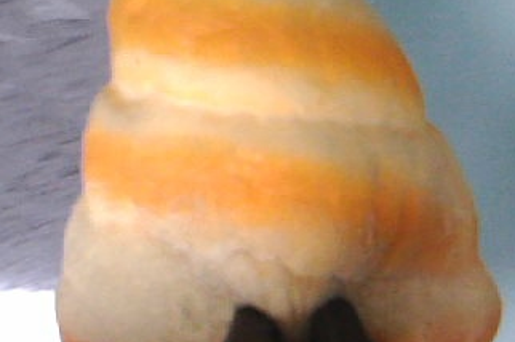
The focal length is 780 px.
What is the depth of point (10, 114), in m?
0.25
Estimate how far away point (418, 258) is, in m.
0.13
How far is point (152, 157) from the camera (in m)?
0.13
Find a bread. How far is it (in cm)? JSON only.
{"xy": [267, 168], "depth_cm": 12.3}
